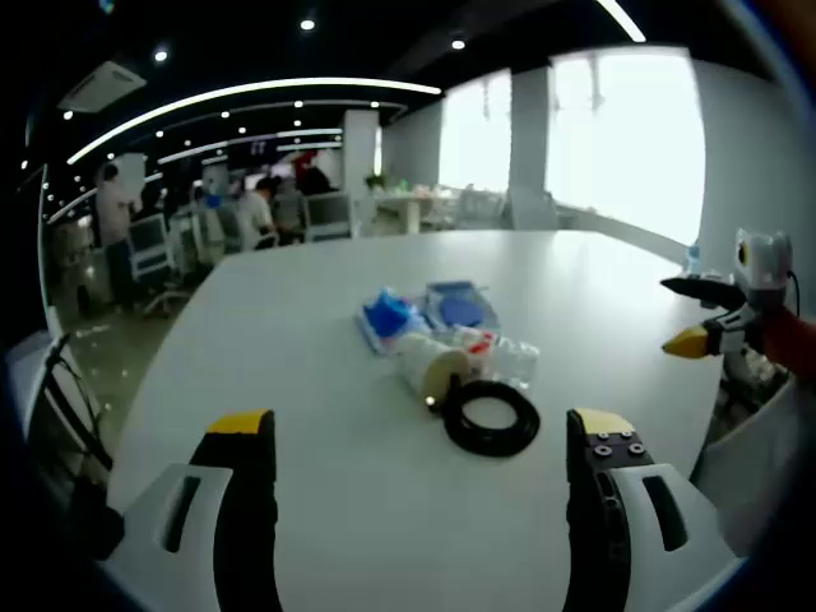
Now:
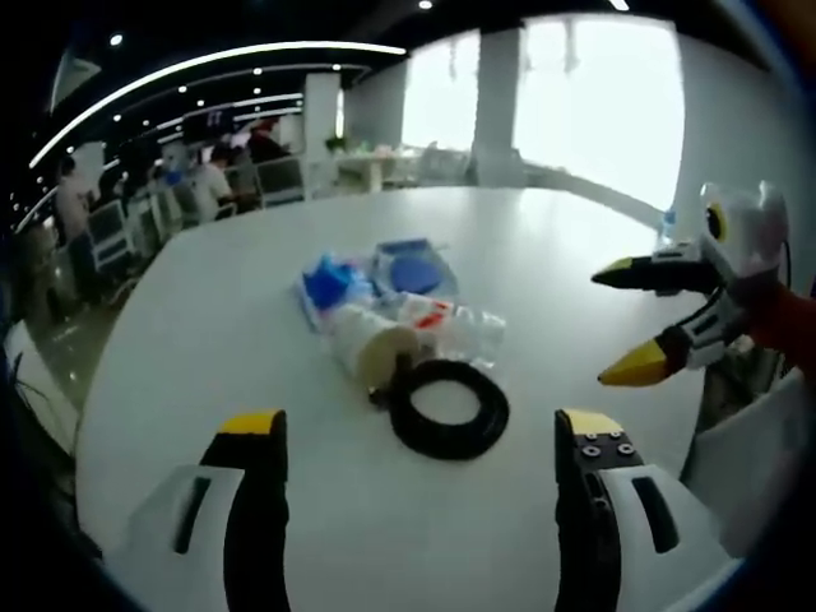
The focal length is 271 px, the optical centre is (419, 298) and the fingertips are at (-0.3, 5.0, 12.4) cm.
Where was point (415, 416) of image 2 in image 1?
[465, 422]
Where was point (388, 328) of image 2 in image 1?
[447, 352]
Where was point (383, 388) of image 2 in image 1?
[440, 400]
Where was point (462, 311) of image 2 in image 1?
[504, 341]
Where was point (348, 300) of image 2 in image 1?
[408, 330]
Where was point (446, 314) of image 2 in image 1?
[491, 343]
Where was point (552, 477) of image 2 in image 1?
[565, 477]
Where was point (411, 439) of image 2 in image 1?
[461, 441]
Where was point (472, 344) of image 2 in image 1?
[511, 369]
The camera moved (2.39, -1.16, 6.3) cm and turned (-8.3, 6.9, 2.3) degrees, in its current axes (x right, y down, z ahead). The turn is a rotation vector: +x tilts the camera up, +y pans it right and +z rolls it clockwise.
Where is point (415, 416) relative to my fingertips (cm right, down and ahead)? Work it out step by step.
Same point in image 1: (465, 422)
Lens distortion: too large to triangulate
Depth by eye ≈ 21.9 cm
Right of the camera ≈ -0.3 cm
Down from the camera ≈ 10.2 cm
From the fingertips = (right, down, depth) - fingertips = (-0.3, 10.2, 21.9) - (-0.3, 5.0, 12.4) = (0.0, 5.2, 9.5) cm
Would the fingertips close on that exact spot? no
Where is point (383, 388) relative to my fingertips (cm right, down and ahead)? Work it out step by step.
Same point in image 1: (440, 400)
Lens distortion: too large to triangulate
Depth by eye ≈ 24.1 cm
Right of the camera ≈ -3.4 cm
Down from the camera ≈ 8.3 cm
From the fingertips = (right, down, depth) - fingertips = (-3.4, 8.3, 24.1) - (-0.3, 5.0, 12.4) = (-3.1, 3.3, 11.7) cm
Would the fingertips close on that exact spot? no
